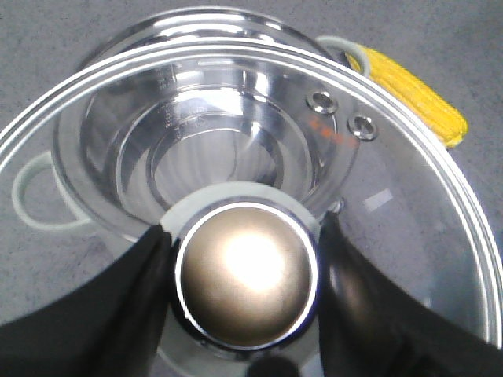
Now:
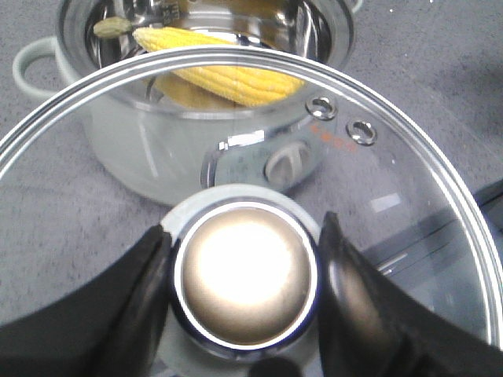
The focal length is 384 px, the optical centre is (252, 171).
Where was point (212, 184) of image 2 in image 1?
hidden
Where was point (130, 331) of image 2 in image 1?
on the gripper
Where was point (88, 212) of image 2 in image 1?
hidden
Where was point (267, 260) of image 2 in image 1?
moved
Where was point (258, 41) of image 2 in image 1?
[256, 100]
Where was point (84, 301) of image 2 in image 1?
on the gripper
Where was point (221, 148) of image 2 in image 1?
hidden
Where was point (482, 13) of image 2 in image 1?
[489, 26]
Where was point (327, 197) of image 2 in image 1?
hidden
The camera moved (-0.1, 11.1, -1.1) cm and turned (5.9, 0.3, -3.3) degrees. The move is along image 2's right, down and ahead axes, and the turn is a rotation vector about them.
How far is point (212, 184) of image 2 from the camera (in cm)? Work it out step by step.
Same point in image 1: hidden, so can't triangulate
Estimated depth ≈ 29.2 cm
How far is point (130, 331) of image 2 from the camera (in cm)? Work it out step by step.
Same point in image 1: it moves with the camera, so can't triangulate
Estimated depth ≈ 7.9 cm
